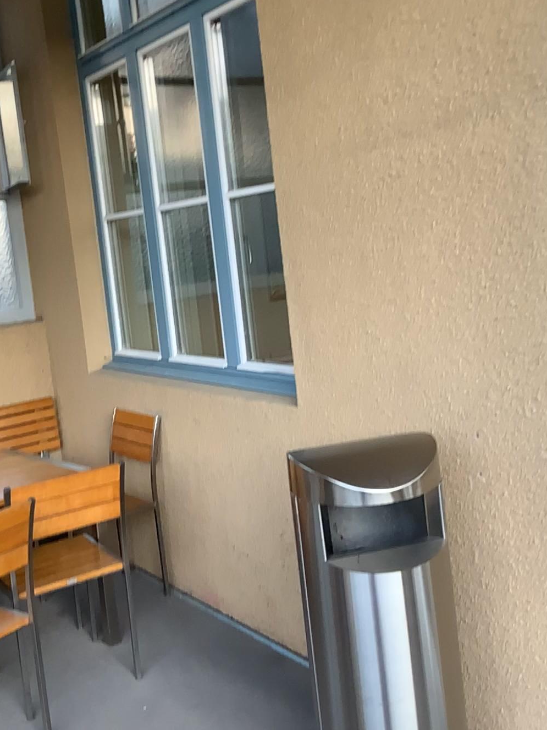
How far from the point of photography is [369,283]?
9.22ft

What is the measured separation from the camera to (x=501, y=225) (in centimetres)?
235

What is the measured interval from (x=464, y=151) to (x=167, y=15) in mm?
2036

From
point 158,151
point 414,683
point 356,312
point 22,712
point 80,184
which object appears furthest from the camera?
point 80,184

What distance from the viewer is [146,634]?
3826mm

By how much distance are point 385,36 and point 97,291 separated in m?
2.54

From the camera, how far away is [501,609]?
2592mm

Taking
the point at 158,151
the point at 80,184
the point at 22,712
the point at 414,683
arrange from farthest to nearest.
the point at 80,184 → the point at 158,151 → the point at 22,712 → the point at 414,683

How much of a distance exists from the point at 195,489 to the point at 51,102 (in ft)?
7.46

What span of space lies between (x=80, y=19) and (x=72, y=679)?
10.7ft

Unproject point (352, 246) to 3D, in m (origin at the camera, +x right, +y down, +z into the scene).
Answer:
(0.26, -0.39, 2.84)

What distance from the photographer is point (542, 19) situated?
212cm

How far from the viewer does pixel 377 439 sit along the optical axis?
2338 millimetres

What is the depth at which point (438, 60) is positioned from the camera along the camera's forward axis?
2.41 m

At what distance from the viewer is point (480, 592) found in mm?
2650

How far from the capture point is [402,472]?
2.23m

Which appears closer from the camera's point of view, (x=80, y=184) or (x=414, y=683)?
(x=414, y=683)

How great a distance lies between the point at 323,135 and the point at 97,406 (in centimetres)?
241

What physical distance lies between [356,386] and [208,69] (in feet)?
5.13

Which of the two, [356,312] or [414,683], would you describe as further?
[356,312]

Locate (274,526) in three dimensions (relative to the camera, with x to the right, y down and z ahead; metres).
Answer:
(0.00, 0.62, 3.46)

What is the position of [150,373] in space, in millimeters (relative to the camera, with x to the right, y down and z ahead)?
(-591, 43, 4212)

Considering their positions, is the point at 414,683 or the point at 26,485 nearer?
the point at 414,683
